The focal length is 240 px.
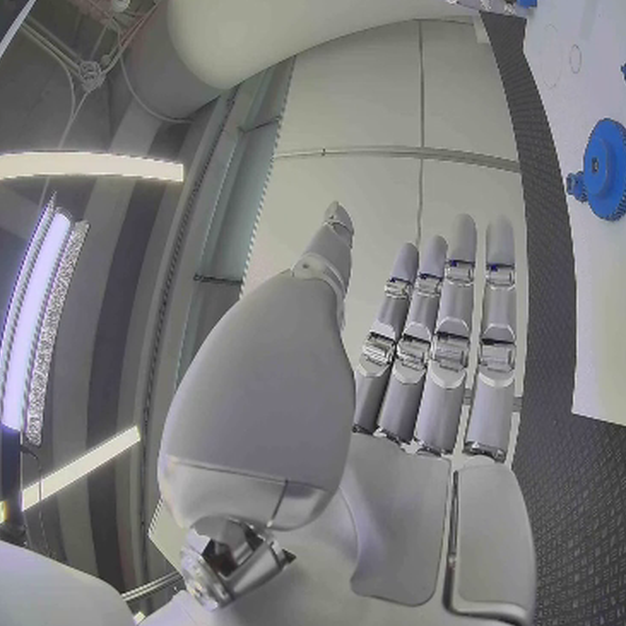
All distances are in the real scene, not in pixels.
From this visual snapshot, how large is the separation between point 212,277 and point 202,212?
1.287 ft

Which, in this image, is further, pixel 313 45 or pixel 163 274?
pixel 163 274

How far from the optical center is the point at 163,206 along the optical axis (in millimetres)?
1412

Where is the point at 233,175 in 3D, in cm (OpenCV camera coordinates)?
(-62.9, -84.7, 163.3)

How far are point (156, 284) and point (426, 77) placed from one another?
5.993 feet

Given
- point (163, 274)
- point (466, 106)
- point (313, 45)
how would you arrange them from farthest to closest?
point (163, 274)
point (313, 45)
point (466, 106)

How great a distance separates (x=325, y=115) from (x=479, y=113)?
2.454 feet

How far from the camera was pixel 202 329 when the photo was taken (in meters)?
1.654

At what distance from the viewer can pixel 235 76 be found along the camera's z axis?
118.3 cm

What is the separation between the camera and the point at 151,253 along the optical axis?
1396 mm

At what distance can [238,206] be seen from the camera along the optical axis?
157.7 cm

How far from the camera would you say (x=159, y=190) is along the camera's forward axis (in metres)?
1.450

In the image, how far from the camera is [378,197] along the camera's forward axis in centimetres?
88.0

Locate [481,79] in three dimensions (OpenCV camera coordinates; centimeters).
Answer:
(77.7, -87.2, 68.3)

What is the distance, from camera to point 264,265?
1103 mm

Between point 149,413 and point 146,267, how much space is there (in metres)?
0.826

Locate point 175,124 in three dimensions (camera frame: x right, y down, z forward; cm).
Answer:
(-119.5, -125.8, 152.8)

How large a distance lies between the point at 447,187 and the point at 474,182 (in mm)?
116

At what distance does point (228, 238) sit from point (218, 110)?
0.797 metres

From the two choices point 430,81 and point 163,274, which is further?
point 163,274

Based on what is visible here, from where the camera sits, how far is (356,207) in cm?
91.9

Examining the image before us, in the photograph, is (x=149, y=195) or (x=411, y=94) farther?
(x=149, y=195)

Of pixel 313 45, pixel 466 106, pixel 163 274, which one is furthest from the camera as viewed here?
pixel 163 274
